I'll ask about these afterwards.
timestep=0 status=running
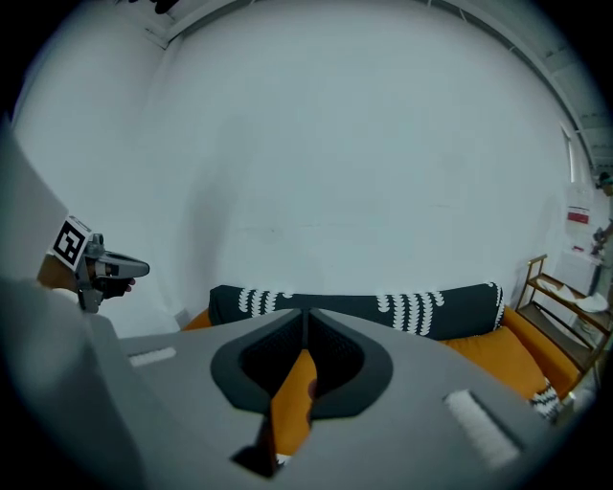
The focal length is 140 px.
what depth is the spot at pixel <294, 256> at roughly 56.9 centimeters
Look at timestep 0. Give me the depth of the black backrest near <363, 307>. roughly 51.4 centimeters
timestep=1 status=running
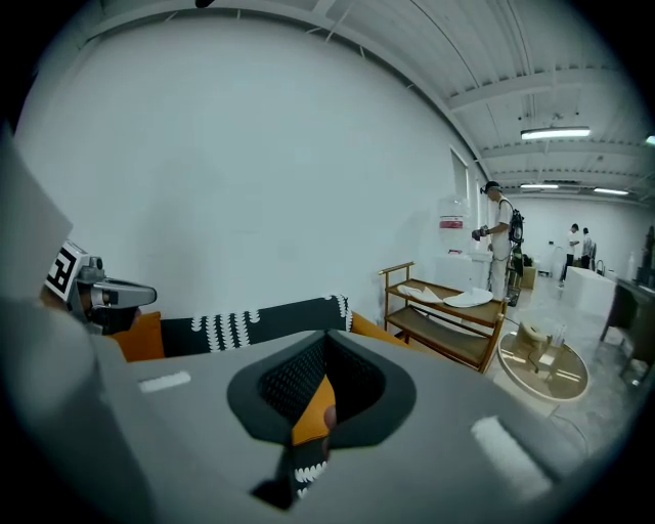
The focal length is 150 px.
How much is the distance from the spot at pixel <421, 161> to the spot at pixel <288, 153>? roughly 125.8 centimeters
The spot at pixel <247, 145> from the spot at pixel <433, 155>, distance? roughly 178.9 centimeters
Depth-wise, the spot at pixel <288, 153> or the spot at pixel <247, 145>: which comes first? the spot at pixel <247, 145>
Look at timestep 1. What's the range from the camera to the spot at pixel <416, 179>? roughly 117.1 centimeters
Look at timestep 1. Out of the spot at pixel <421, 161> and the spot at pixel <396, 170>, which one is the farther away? the spot at pixel <421, 161>
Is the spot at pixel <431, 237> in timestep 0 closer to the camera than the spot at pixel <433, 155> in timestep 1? yes
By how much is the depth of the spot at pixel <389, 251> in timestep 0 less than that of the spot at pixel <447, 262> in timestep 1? 55.9 centimeters
